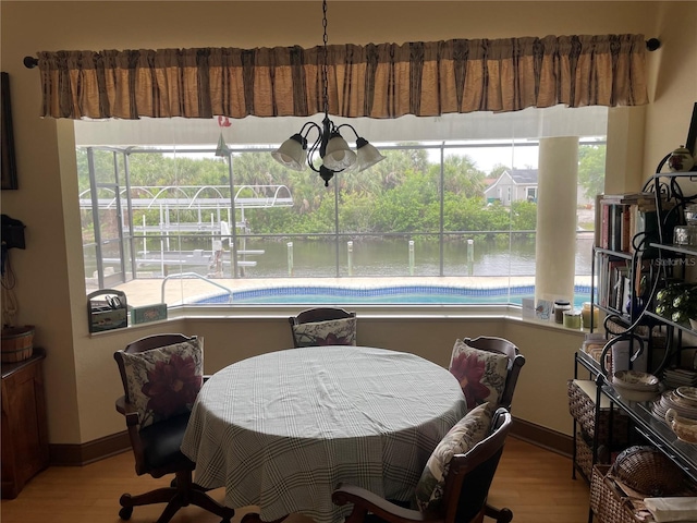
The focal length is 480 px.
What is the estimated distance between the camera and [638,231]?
2223mm

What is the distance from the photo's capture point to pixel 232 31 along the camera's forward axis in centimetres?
286

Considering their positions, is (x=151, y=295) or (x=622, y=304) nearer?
(x=622, y=304)

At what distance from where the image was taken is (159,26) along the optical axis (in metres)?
2.85

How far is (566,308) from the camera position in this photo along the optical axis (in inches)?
118

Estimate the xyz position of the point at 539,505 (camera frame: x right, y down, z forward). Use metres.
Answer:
(1.00, 1.28, 2.50)

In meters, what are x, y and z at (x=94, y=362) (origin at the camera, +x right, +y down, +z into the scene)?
(-1.60, 0.63, 2.99)

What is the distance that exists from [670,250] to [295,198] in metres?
2.42

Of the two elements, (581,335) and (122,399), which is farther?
(581,335)

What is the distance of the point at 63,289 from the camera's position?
2875mm

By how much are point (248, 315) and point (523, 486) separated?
200 centimetres

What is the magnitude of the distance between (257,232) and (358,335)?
1.11 meters

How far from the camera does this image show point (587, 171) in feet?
10.4

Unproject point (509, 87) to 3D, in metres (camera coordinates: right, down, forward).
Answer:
(0.91, -0.98, 2.69)

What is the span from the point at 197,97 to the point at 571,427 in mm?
3028

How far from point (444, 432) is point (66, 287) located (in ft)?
7.78

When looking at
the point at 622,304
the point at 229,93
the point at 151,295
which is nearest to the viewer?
the point at 622,304

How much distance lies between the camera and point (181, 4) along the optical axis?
2.83 meters

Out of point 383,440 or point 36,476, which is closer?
point 383,440

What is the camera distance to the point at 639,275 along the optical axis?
215cm

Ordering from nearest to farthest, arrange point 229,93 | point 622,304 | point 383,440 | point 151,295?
point 383,440 < point 622,304 < point 229,93 < point 151,295

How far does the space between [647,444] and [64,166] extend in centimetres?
349

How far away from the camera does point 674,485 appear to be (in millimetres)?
1874
